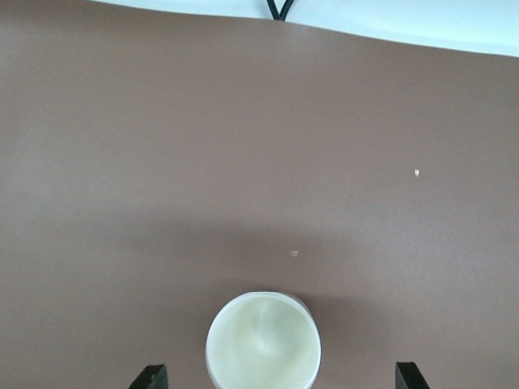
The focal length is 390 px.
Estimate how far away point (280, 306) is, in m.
0.333
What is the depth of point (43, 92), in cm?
35.7
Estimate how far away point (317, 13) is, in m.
0.348
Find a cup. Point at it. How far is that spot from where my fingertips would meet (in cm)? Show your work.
Where the fingertips would meet: pixel (281, 369), depth ≈ 16.4 cm
Cup: pixel (263, 339), depth ≈ 33.4 cm
Ahead = object depth − fingertip depth = 33.4 − 16.4 = 17.0 cm
Right of the fingertips ≈ -2.7 cm
Down from the fingertips ≈ 3.6 cm
Straight-line distance = √(ahead² + right² + down²) = √(17.0² + (-2.7)² + 3.6²) = 17.6 cm
